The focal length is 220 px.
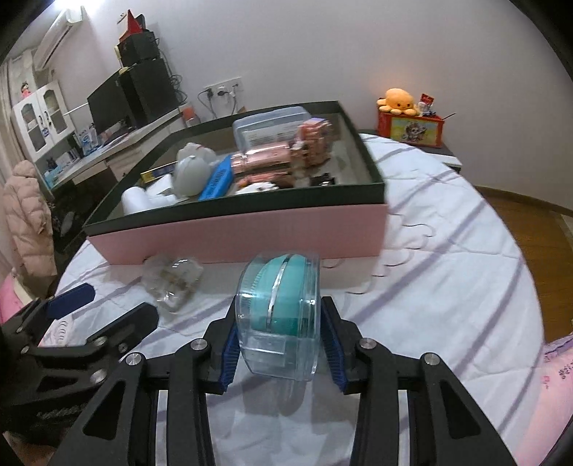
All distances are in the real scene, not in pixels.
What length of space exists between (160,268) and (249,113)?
0.254 meters

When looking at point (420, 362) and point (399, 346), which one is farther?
point (399, 346)

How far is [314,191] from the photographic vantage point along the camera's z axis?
123mm

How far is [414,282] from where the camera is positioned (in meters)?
0.129

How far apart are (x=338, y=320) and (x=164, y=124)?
50.27 inches

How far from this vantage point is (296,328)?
0.279ft

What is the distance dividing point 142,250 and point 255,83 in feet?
4.021

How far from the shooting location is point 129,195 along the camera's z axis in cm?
17.7

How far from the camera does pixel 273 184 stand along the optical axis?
18.5cm

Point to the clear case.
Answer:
(282,317)

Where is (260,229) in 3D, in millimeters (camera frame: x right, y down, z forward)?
(-17, -2, 142)

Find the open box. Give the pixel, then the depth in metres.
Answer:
(249,233), 0.146 metres

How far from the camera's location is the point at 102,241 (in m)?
0.169

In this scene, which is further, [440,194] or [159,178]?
[159,178]

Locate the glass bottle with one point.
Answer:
(173, 285)

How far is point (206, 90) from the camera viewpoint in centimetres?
108.6

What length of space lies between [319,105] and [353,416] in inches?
13.45

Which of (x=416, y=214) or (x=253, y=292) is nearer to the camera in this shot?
(x=253, y=292)

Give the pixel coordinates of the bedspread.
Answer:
(449, 288)

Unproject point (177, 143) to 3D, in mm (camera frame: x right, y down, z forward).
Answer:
(-185, -155, 330)

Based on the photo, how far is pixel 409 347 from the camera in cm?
10.0
